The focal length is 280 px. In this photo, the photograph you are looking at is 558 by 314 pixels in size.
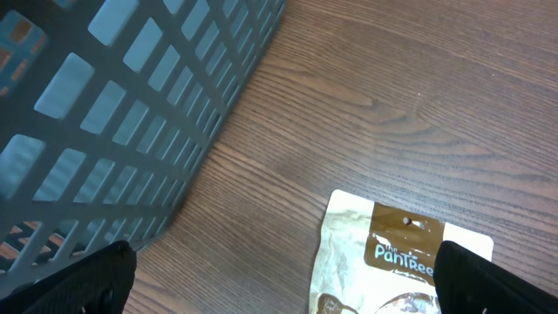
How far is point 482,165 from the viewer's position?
0.286m

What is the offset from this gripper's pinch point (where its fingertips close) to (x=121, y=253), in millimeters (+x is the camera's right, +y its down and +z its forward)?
(-48, -4, -9)

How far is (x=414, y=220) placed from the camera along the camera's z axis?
277 millimetres

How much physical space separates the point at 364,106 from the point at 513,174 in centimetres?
16.2

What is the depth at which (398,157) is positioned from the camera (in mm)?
297

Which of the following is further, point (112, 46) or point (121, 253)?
point (112, 46)

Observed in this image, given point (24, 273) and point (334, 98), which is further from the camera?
point (334, 98)

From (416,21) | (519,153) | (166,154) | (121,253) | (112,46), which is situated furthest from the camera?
(416,21)

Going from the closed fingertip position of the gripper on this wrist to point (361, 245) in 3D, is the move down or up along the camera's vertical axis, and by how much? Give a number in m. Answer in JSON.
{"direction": "down", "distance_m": 0.048}

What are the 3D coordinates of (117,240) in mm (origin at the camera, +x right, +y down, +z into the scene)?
(-115, 58, 198)

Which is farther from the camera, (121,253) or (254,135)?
(254,135)

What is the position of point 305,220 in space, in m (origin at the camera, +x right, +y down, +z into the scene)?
(0.026, 0.064, 0.293)

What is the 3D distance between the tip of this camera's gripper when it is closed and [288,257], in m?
0.204

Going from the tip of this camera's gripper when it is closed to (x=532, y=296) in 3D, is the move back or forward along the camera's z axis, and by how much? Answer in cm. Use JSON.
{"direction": "back", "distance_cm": 3.4}

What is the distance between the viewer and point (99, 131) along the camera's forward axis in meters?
0.137

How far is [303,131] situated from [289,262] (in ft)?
0.455

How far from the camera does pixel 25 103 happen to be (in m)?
0.098

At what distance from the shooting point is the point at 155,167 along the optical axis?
0.655 feet

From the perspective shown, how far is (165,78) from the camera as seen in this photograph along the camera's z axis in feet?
0.533

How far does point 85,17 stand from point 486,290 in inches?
5.98

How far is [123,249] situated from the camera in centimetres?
8.8

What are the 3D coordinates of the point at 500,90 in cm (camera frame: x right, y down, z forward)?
(23.6, -7.3, 30.1)

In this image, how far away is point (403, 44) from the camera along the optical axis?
324mm

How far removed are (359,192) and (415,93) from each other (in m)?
0.126

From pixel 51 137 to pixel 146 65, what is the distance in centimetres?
5.5

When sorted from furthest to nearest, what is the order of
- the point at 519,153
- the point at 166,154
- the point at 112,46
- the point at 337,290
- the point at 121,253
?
the point at 519,153 → the point at 337,290 → the point at 166,154 → the point at 112,46 → the point at 121,253

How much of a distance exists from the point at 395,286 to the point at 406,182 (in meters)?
0.102
